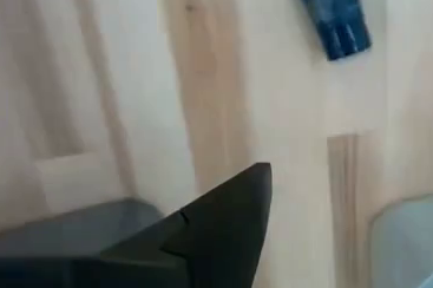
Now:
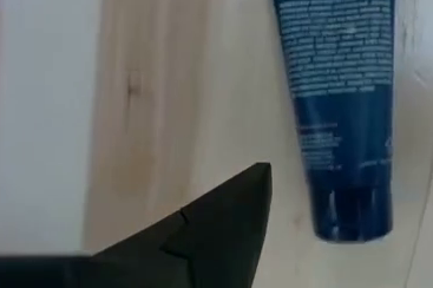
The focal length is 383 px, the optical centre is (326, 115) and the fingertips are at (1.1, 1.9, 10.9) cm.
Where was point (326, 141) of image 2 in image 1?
[322, 0]
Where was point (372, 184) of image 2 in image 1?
[353, 19]
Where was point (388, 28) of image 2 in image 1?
out of view
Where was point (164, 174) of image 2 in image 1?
[222, 59]
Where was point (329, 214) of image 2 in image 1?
[335, 43]
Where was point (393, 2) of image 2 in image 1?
out of view
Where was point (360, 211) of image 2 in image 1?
[351, 34]
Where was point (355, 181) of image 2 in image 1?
[344, 19]
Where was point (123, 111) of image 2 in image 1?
[186, 24]
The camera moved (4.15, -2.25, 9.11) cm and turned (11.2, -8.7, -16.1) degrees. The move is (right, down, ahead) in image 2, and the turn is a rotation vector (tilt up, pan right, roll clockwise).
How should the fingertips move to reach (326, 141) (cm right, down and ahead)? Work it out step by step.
Match in image 1: (322, 0)
Lens distortion: small
Corrected for the turn = (322, 0) rotated by (-11.2, 8.7, 16.1) degrees = (400, 87)
Shift in x = 400 − 326 = 74 px
Pixels from centre = 400 − 326 = 74 px
Depth = (focal length × move right − pixels from centre × move ahead) ÷ shift = (383 × 4.15 − 74 × 9.11) ÷ 74 = (1589.45 − 674.14) ÷ 74 = 915.31 ÷ 74 = 12.4 cm
Right of the camera = (x − centre x) × depth ÷ focal length = (326 − 326) × 12.4 ÷ 383 = 0.0 cm
Down from the camera = (y − centre y) × depth ÷ focal length = (141 − 115) × 12.4 ÷ 383 = 0.8 cm
Offset = (right, down, depth) − fingertips = (0.0, 0.8, 12.4) − (1.1, 1.9, 10.9) = (-1.1, -1.1, 1.5) cm
Would the fingertips close on that exact spot? no
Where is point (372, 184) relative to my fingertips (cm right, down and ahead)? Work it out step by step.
Match in image 1: (353, 19)
Lens distortion: small
Corrected for the turn = (353, 19) rotated by (-11.2, 8.7, 16.1) degrees = (426, 113)
Shift in y = 113 − 184 = -71 px
Pixels from centre = 113 − 115 = -2 px
Depth = (focal length × move down − pixels from centre × move ahead) ÷ shift = (383 × (-2.25) − (-2) × 9.11) ÷ (-71) = (-861.75 − (-18.22)) ÷ (-71) = -843.53 ÷ (-71) = 11.9 cm
Right of the camera = (x − centre x) × depth ÷ focal length = (372 − 326) × 11.9 ÷ 383 = 1.4 cm
Down from the camera = (y − centre y) × depth ÷ focal length = (184 − 115) × 11.9 ÷ 383 = 2.1 cm
Offset = (right, down, depth) − fingertips = (1.4, 2.1, 11.9) − (1.1, 1.9, 10.9) = (0.3, 0.2, 1.0) cm
Would the fingertips close on that exact spot? maybe
